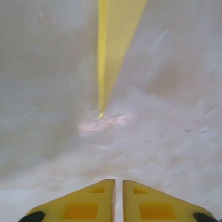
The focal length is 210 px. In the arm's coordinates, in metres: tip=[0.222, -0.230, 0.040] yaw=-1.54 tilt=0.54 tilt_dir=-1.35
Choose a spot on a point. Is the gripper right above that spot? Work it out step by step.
Point: pixel (118, 14)
Going straight down, the gripper lands at: (92, 158)
Gap right in the picture ≈ 0.016 m
Gap up in the picture ≈ 0.074 m
Picture right, in the arm's axes = (cos(yaw), sin(yaw)) = (cos(-1.54), sin(-1.54)) = (0.031, -1.000)
Picture up, in the arm's axes = (-sin(yaw), cos(yaw)) = (1.000, 0.031)
Move = gap right · picture right + gap up · picture up = 0.016 · (0.031, -1.000) + 0.074 · (1.000, 0.031) = (0.074, -0.014) m
Goal = tip + move = (0.222, -0.230) + (0.074, -0.014) = (0.296, -0.244) m
Length of the move = √(0.074² + (-0.014)²) = 0.075 m
Lined up (within 0.02 m)? 0.075 ≥ 0.02, so no
